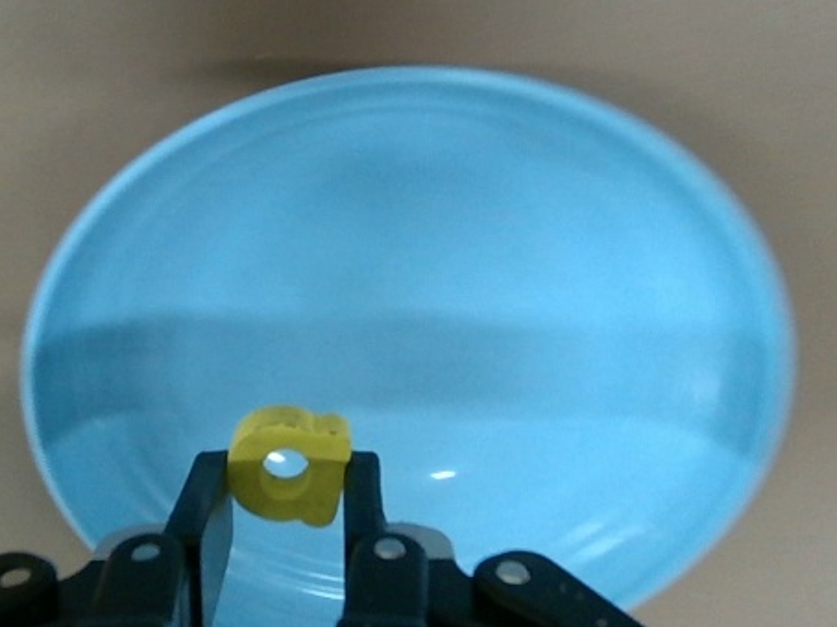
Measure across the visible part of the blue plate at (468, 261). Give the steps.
Physical span ≈ 18.7 cm
Edges: (43, 280), (791, 365)
Apparent span = sqrt((791 - 43)^2 + (365 - 280)^2) = 753 px
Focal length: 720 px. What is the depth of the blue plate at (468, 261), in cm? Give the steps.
Distance from the camera = focal length * physical span / apparent span = 720 * 18.7 / 753 = 17.9 cm
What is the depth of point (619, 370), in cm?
20.1
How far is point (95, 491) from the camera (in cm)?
20.8
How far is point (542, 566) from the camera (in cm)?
11.0
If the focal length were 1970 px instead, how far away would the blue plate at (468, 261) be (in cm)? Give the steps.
Distance from the camera = focal length * physical span / apparent span = 1970 * 18.7 / 753 = 48.9 cm
